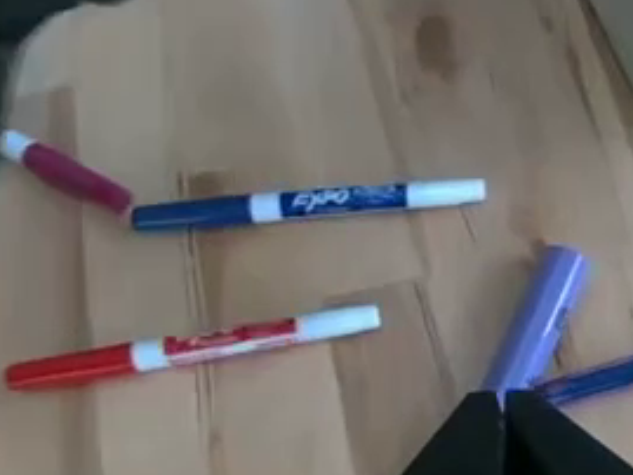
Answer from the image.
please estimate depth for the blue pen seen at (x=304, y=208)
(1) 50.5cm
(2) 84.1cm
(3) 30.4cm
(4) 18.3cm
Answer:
(3)
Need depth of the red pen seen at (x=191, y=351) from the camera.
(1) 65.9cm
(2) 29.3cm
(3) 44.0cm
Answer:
(2)
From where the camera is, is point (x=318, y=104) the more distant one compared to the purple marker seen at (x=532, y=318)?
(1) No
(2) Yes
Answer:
(2)
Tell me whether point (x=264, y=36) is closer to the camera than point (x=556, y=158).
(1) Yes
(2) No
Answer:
(2)
